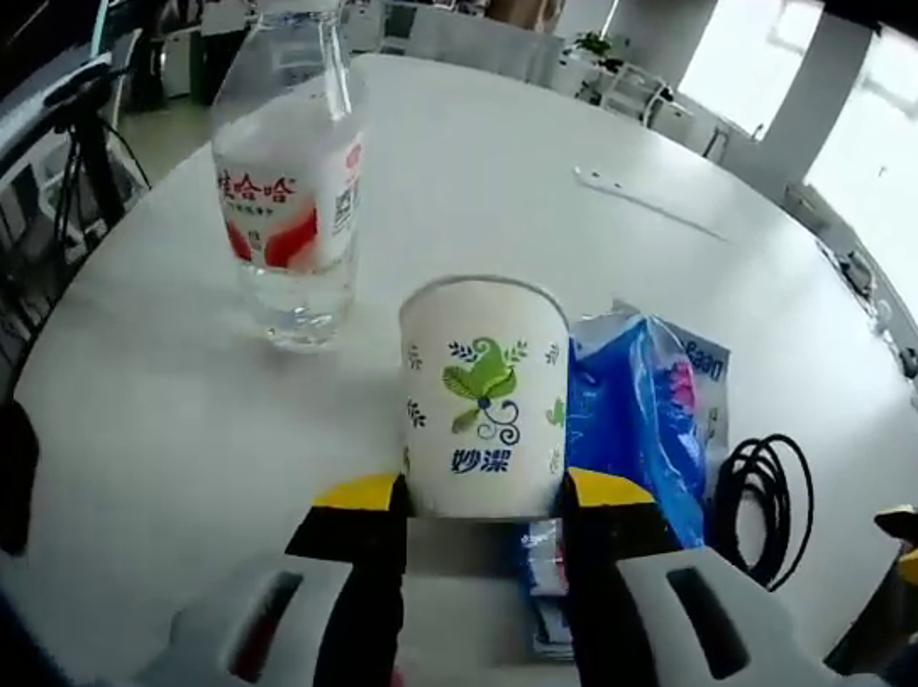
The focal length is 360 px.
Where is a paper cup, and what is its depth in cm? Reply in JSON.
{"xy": [483, 337], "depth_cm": 10.1}
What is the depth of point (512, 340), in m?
0.102
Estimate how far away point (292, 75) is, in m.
0.077
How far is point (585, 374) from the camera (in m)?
0.176
